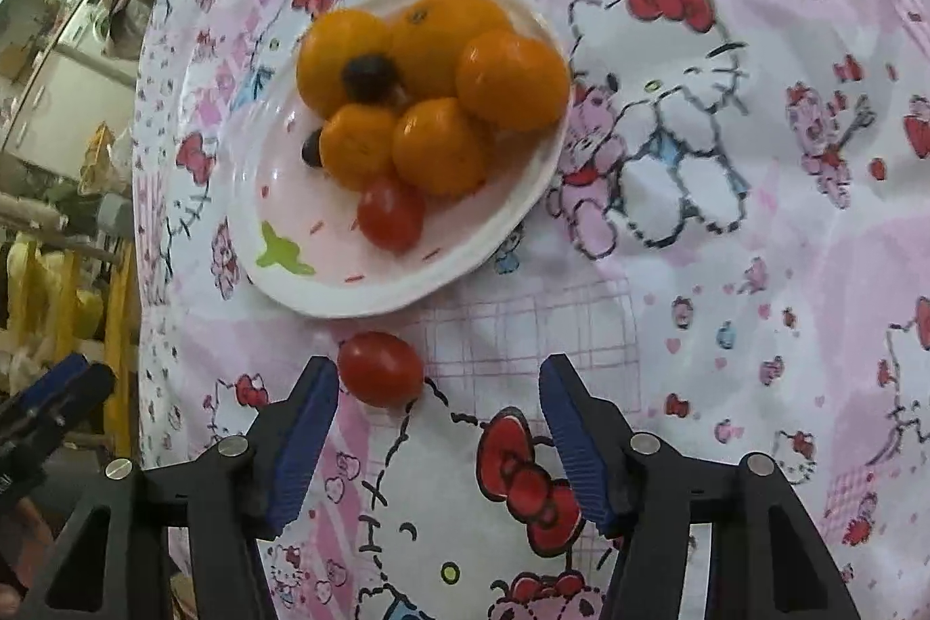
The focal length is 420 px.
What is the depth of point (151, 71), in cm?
35.8
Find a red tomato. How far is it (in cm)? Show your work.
Pixel: (381, 368)
Edge pixels: (380, 331), (380, 407)
Apparent span = 407 - 331 = 76 px
Actual span ≈ 3.1 cm
Distance = focal length · actual span / apparent span = 420 · 3.1 / 76 = 17.1 cm
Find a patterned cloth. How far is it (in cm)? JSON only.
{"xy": [757, 252], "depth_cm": 11.1}
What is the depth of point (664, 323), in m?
0.124
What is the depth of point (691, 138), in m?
0.131
